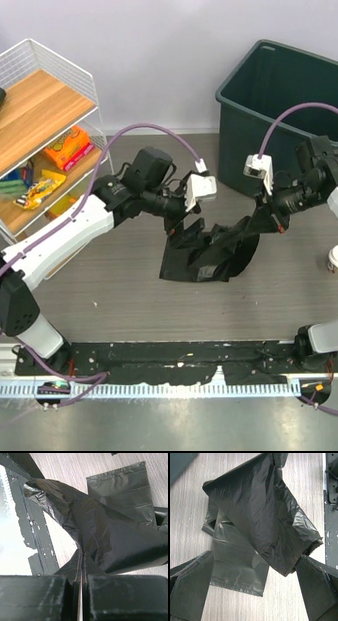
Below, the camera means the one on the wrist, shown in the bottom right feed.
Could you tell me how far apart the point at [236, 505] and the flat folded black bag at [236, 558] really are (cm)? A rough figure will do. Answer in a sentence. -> The segment joining the point at [236, 505] and the flat folded black bag at [236, 558] has a length of 18 centimetres.
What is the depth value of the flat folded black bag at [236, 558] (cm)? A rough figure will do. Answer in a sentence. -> The depth of the flat folded black bag at [236, 558] is 36 centimetres.
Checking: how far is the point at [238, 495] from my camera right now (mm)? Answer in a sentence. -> Along the camera's viewing axis, the point at [238, 495] is 208 millimetres out.
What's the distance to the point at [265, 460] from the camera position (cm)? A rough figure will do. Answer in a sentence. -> The distance between the lens and the point at [265, 460] is 17 centimetres.
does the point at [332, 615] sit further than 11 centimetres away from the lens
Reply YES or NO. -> NO
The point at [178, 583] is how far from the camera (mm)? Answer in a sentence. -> The camera is separated from the point at [178, 583] by 81 millimetres.
